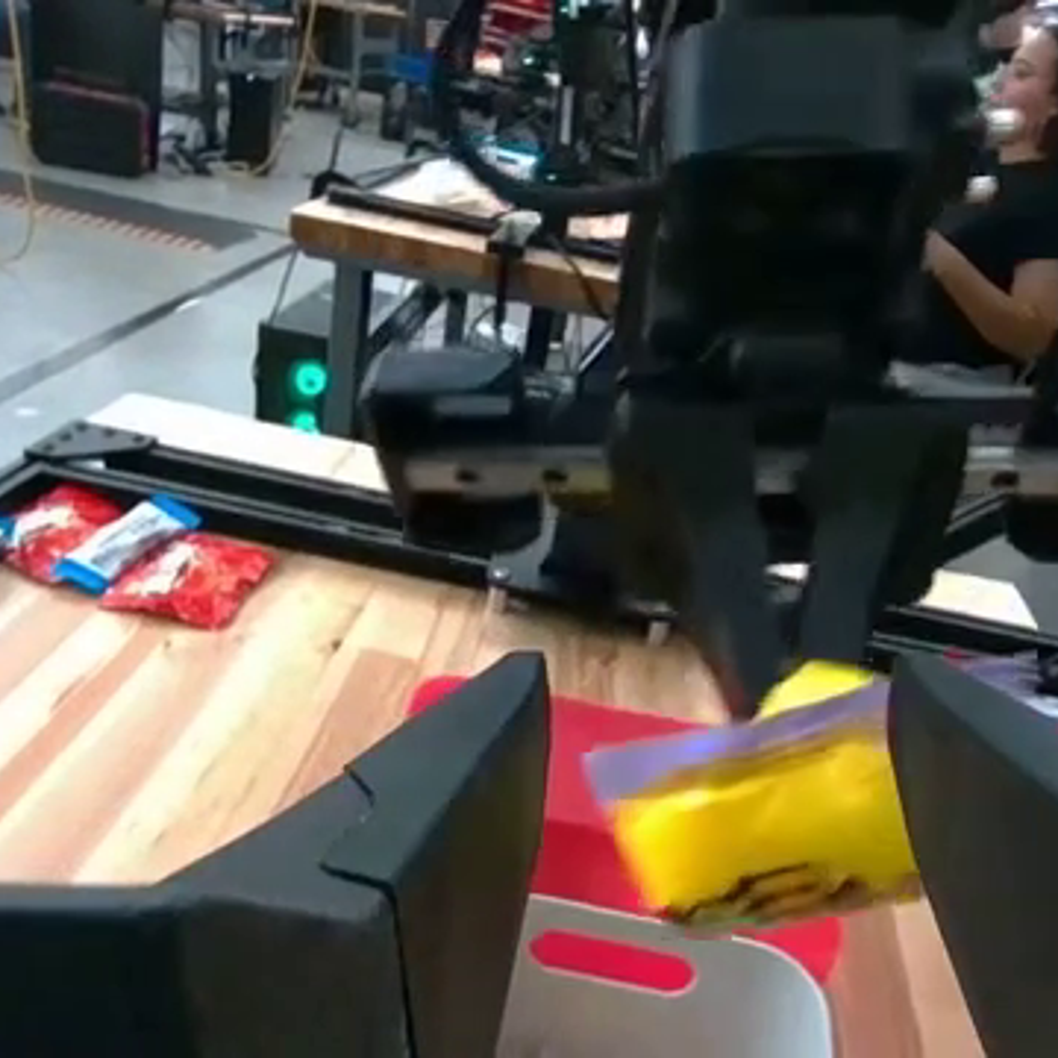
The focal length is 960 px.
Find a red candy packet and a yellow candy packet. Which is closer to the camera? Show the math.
Red candy packet: pixel (72, 512), depth ≈ 59.7 cm
Yellow candy packet: pixel (759, 821), depth ≈ 14.2 cm
Depths: 14.2 < 59.7
Closer to the camera: yellow candy packet
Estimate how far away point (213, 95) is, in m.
5.00
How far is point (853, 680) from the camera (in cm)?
15.6
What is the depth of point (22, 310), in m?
3.13
